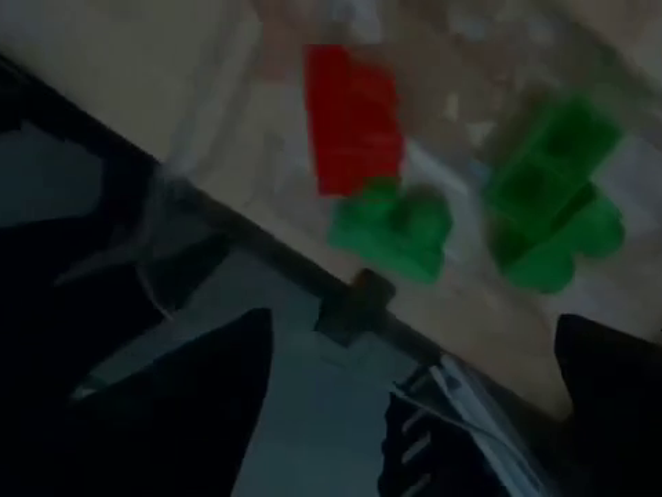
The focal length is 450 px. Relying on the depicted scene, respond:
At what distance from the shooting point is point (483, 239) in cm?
25.9

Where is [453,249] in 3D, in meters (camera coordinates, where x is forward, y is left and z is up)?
(0.267, -0.074, 0.000)

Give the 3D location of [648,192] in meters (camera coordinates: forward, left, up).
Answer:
(0.230, -0.175, 0.031)

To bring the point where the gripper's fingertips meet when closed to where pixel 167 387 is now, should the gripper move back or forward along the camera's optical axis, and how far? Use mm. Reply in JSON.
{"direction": "back", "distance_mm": 38}

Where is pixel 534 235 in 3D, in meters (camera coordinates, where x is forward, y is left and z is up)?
(0.212, -0.100, 0.006)

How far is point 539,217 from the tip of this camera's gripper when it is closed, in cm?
13.2

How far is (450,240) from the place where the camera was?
0.865 ft

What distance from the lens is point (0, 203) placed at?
30.0 cm

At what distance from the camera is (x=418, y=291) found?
0.29m

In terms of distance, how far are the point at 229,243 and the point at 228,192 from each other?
35mm

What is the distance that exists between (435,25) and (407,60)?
0.067 feet

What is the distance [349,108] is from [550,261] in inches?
4.92

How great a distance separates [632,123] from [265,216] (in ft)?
0.69

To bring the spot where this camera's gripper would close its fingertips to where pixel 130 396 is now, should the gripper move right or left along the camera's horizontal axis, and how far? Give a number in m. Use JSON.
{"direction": "left", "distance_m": 0.050}

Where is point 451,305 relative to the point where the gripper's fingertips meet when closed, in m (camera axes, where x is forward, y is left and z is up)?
(0.179, -0.058, -0.019)

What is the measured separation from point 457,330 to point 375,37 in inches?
7.37

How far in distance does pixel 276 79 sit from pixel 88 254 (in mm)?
178

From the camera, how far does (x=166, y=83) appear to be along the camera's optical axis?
252 mm

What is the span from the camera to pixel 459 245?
0.26 metres

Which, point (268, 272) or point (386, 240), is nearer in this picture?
point (386, 240)

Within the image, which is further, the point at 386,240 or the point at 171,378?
the point at 386,240

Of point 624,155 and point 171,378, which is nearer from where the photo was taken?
point 171,378

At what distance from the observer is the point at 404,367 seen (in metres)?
0.32

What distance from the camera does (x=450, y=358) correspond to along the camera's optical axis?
1.003ft

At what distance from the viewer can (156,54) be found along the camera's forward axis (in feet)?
0.80

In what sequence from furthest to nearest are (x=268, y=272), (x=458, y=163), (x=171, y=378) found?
(x=268, y=272) > (x=458, y=163) > (x=171, y=378)

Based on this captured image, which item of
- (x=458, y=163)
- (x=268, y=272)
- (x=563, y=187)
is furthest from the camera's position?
(x=268, y=272)
